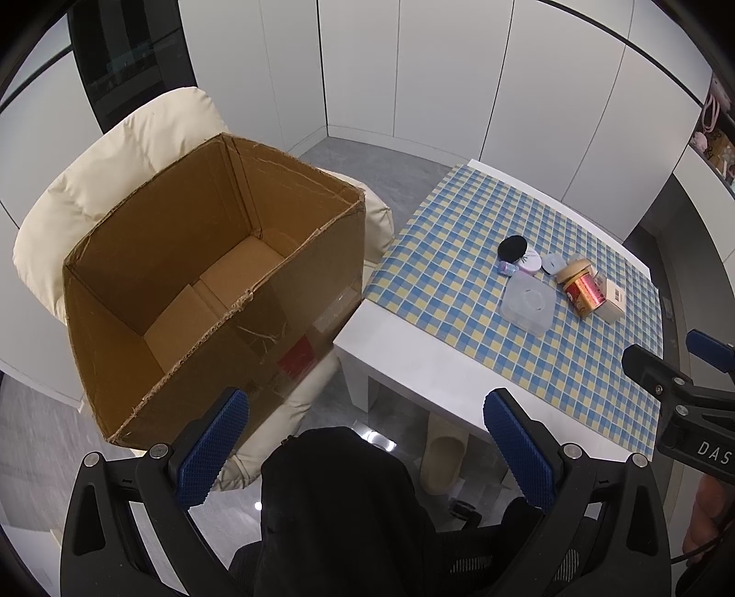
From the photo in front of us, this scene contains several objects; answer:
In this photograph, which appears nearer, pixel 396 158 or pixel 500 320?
pixel 500 320

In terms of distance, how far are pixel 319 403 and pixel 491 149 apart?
4.530ft

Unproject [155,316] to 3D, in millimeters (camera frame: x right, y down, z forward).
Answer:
(-367, 19, 403)

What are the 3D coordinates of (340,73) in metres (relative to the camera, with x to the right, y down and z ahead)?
(-0.127, -1.260, 1.160)

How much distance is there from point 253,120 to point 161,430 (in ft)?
4.261

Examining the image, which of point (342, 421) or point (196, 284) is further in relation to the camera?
point (342, 421)

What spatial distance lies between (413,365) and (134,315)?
45.1cm

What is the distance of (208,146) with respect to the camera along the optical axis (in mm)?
318

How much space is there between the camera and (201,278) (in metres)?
0.446

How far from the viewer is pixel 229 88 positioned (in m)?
0.798

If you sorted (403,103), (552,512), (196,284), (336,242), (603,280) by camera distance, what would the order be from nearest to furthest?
(552,512) < (336,242) < (603,280) < (196,284) < (403,103)

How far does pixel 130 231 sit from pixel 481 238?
1.818 ft

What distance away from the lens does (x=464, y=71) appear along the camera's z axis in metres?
0.898

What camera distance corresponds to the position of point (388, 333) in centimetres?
36.7

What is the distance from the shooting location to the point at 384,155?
4.650ft

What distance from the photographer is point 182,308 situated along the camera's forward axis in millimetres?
416

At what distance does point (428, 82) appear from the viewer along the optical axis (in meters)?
1.030

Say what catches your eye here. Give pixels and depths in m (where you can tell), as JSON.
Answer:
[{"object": "armchair", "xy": [137, 156]}, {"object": "empty cardboard box", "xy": [206, 294], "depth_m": 0.430}]
